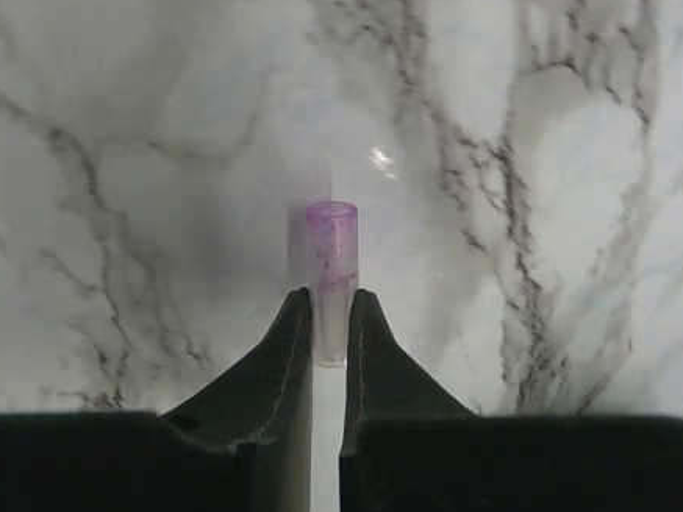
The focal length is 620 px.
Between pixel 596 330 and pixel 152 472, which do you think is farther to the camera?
pixel 596 330

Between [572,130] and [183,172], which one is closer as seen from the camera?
[183,172]

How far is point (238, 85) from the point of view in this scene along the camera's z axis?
13.0 centimetres

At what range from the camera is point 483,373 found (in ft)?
0.691

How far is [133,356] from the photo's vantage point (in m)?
0.155

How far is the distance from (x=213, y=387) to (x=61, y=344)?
0.241 ft

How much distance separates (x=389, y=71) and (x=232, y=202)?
1.89 inches

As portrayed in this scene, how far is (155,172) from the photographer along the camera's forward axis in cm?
13.3

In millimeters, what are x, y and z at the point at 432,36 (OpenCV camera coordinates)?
(21, -51, 141)

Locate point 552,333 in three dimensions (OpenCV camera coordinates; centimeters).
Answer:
(7.4, 2.7, 21.4)

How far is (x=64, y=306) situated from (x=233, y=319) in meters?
0.040

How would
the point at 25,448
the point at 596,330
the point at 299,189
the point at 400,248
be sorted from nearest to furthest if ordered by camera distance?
the point at 25,448
the point at 299,189
the point at 400,248
the point at 596,330

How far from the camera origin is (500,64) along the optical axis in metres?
0.151

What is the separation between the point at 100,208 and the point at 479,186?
0.097 m

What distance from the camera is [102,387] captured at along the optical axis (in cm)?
15.6

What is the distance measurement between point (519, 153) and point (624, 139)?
1.51 inches

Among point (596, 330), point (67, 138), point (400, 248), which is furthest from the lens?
point (596, 330)

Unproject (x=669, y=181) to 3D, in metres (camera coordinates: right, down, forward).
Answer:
(0.108, -0.024, 0.197)

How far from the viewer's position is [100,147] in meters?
0.126

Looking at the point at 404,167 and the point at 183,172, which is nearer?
the point at 183,172

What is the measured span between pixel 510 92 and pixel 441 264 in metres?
0.052

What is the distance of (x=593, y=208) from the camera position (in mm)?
190

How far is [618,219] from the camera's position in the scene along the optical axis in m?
0.197
